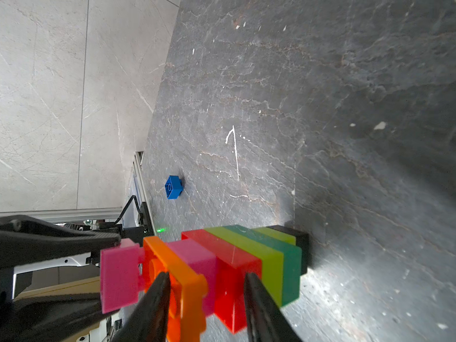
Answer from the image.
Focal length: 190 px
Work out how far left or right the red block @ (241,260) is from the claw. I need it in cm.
1.8 cm to the right
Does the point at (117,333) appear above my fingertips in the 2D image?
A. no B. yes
A. no
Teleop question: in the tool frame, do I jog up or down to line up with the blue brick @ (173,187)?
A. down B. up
A. down
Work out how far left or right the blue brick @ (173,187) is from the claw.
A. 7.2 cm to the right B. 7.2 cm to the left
B. 7.2 cm to the left
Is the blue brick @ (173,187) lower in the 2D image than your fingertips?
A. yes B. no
B. no
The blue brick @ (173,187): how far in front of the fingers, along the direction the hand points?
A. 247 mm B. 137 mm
A. 247 mm
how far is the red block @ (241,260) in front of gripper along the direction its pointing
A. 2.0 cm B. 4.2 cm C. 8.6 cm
A. 2.0 cm
